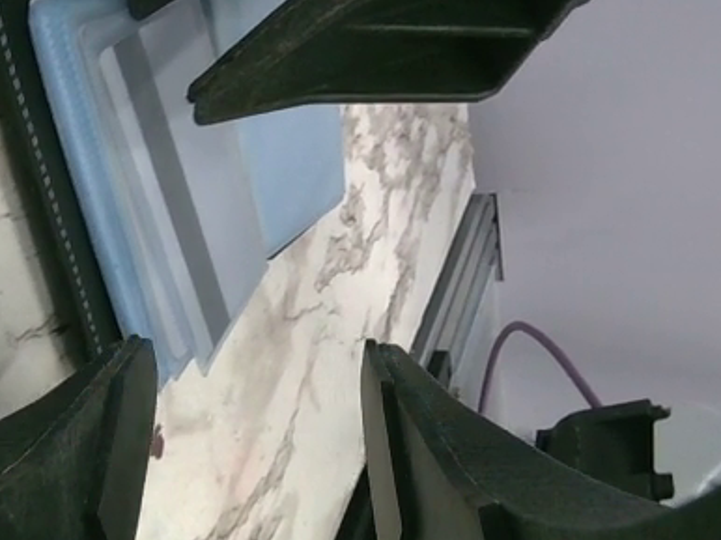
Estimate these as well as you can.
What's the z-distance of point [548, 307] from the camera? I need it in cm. 71.8 centimeters
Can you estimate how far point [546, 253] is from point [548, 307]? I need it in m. 0.060 meters
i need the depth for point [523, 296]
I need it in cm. 72.0 centimeters
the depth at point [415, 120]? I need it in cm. 45.2 centimeters
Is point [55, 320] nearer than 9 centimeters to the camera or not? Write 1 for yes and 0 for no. 0
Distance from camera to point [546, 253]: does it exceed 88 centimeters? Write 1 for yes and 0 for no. 0
